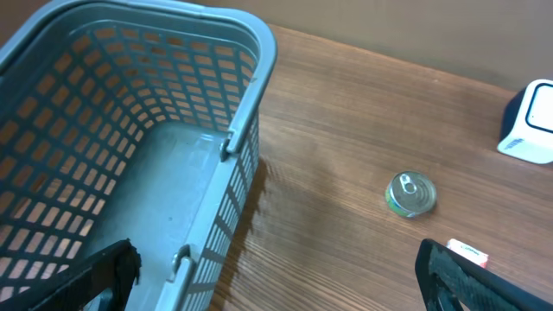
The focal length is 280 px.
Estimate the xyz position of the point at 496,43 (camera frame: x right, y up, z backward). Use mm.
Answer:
(431, 221, -544)

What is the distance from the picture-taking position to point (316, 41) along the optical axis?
0.687 metres

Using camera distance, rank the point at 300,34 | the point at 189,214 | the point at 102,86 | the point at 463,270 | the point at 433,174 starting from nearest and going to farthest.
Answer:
1. the point at 463,270
2. the point at 102,86
3. the point at 189,214
4. the point at 433,174
5. the point at 300,34

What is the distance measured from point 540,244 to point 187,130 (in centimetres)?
64.3

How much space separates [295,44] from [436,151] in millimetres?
403

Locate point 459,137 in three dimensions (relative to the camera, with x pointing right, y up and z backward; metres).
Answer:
(0.361, 0.036, -0.549)

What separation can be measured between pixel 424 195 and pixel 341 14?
43.2 centimetres

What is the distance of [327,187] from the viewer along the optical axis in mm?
520

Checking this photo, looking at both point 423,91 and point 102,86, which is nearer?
point 102,86

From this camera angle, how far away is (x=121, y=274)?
0.087 meters

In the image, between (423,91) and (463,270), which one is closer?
(463,270)

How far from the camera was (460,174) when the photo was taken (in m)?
0.516

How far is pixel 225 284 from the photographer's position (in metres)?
0.455

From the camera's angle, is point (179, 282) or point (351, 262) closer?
point (179, 282)

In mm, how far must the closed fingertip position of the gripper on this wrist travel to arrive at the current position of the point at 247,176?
322

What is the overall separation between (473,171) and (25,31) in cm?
70.9

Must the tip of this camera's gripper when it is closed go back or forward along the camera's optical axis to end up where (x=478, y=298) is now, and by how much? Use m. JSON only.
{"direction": "back", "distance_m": 0.029}

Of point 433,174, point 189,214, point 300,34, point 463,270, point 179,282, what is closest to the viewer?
point 463,270

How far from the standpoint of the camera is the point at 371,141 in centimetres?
55.6

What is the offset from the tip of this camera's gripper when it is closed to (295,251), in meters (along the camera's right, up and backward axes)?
(0.033, -0.128, -0.377)

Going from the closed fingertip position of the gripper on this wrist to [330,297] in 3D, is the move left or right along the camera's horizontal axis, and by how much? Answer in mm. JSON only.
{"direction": "right", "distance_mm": 85}

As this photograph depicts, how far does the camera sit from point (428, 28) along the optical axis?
0.576m

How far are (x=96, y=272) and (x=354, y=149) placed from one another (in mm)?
520

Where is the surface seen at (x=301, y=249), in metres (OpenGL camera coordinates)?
(0.043, -0.157, -0.473)

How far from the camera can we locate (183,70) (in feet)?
1.352

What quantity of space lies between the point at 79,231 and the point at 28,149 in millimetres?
161

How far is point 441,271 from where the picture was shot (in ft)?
0.263
